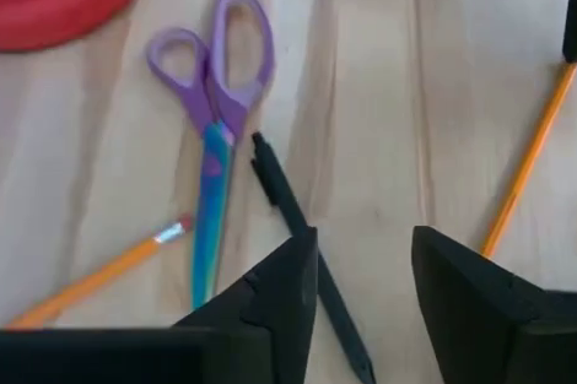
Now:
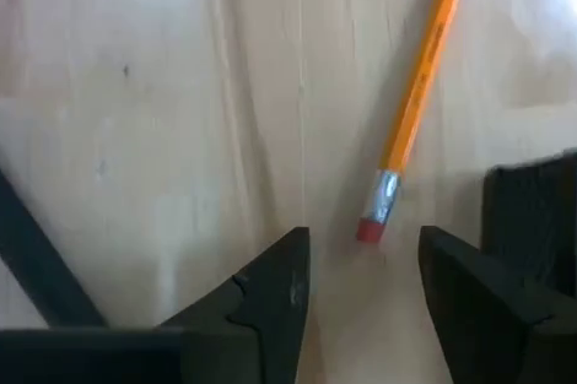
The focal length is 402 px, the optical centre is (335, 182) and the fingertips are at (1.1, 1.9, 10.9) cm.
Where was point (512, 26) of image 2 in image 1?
out of view
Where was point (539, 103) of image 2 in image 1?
out of view
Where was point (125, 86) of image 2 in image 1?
[376, 221]
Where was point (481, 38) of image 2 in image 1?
[563, 215]
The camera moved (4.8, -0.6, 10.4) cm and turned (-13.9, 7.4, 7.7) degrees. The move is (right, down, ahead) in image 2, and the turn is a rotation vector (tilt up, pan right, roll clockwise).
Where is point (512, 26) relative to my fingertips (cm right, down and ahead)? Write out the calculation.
Same point in image 1: out of view, so can't triangulate
Depth ≈ 12.5 cm
Right of the camera = (x - centre x) * depth / focal length = (512 - 335) * 12.5 / 402 = 5.5 cm
Down from the camera = (y - centre y) * depth / focal length = (26 - 182) * 12.5 / 402 = -4.9 cm
From the fingertips = (right, down, depth) - fingertips = (5.5, -4.9, 12.5) - (1.1, 1.9, 10.9) = (4.4, -6.8, 1.6) cm
Would the fingertips close on that exact spot? no
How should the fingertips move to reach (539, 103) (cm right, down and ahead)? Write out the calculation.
Same point in image 1: out of view, so can't triangulate
Depth ≈ 12.4 cm
Right of the camera = (x - centre x) * depth / focal length = (539 - 335) * 12.4 / 402 = 6.3 cm
Down from the camera = (y - centre y) * depth / focal length = (103 - 182) * 12.4 / 402 = -2.4 cm
From the fingertips = (right, down, depth) - fingertips = (6.3, -2.4, 12.4) - (1.1, 1.9, 10.9) = (5.2, -4.3, 1.5) cm
Would the fingertips close on that exact spot? no
